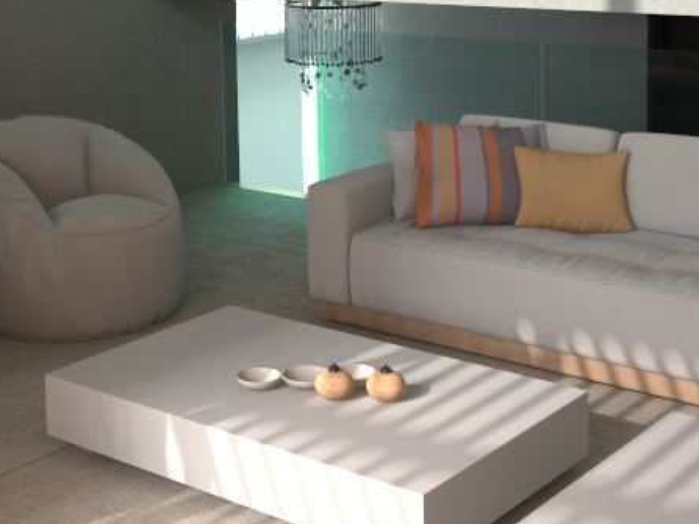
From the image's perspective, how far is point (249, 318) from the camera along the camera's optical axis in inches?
198

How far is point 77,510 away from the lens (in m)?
4.14

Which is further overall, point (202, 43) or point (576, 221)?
point (202, 43)

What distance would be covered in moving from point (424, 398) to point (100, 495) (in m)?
1.01

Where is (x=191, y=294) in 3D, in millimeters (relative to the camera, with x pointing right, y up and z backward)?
(-696, -144, -6166)

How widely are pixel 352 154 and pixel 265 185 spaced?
69 centimetres

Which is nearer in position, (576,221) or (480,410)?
(480,410)

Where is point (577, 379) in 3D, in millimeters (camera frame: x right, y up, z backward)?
(810, -405, -5175)

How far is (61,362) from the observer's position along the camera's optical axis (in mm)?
5340

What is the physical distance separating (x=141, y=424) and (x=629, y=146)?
7.94 feet

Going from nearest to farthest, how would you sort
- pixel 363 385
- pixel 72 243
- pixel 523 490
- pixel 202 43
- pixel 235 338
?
pixel 523 490 < pixel 363 385 < pixel 235 338 < pixel 72 243 < pixel 202 43

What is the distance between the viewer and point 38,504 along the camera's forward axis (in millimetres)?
4180

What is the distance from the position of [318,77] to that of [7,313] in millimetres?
2723

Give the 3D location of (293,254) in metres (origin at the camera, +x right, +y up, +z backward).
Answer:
(-0.27, 0.04, -6.80)

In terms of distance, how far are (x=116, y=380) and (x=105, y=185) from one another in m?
1.72

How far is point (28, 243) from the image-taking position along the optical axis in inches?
214

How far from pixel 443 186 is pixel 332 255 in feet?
1.72

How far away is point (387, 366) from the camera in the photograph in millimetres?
4265

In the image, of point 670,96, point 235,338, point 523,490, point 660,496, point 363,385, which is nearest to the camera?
point 660,496

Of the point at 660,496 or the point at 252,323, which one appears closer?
the point at 660,496

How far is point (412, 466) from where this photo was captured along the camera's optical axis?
12.6ft

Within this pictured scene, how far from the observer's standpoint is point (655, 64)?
21.3 feet

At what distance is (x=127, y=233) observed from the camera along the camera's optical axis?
5.55 metres
